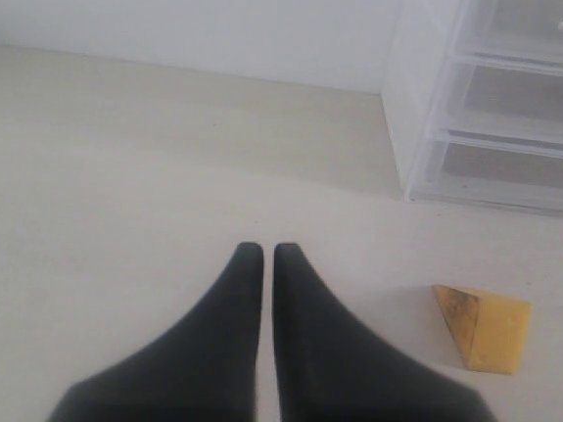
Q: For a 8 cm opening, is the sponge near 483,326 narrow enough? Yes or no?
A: yes
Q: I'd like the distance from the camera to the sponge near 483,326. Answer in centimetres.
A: 30.9 cm
